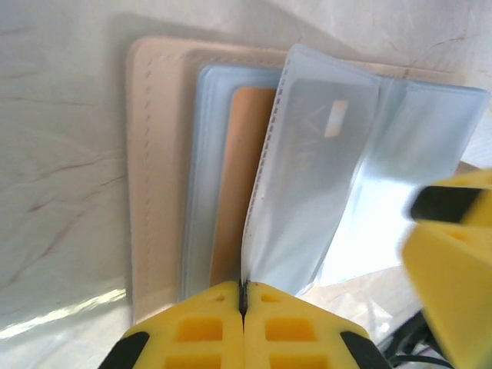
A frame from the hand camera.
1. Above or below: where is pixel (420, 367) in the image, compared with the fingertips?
Below.
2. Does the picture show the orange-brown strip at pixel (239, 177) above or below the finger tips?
Above.
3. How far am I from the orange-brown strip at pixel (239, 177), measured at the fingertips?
39 millimetres.
